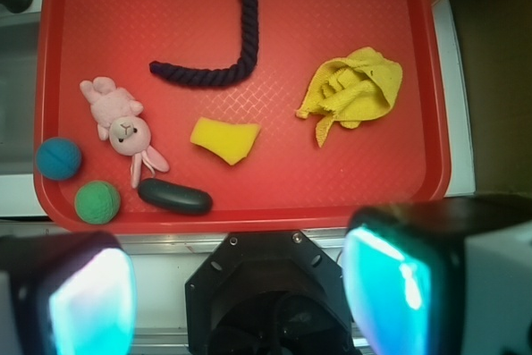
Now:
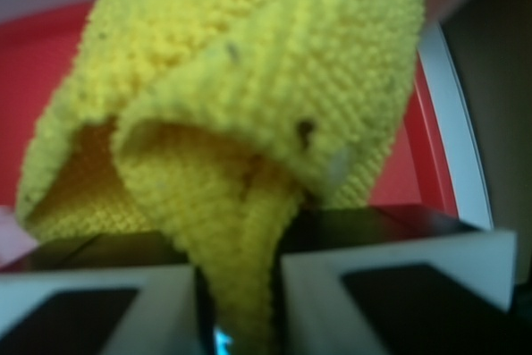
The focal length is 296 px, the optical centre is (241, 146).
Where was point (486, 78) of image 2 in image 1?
[478, 40]
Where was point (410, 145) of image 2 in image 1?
[419, 81]
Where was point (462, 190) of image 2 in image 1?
[451, 122]
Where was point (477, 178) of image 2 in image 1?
[463, 116]
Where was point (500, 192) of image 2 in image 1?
[479, 124]
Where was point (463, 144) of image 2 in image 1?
[456, 90]
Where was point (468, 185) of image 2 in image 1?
[456, 119]
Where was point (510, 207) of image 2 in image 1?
[485, 134]
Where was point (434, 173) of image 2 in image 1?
[433, 102]
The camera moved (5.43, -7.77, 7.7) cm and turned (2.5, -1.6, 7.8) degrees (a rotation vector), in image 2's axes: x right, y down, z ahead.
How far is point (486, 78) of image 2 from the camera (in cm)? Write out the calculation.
In image 1: (478, 40)
Lens distortion: too large to triangulate
Estimated depth ≈ 20.0 cm
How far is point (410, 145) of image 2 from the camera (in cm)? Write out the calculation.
In image 1: (419, 81)
Lens distortion: too large to triangulate
Estimated depth ≈ 21.7 cm
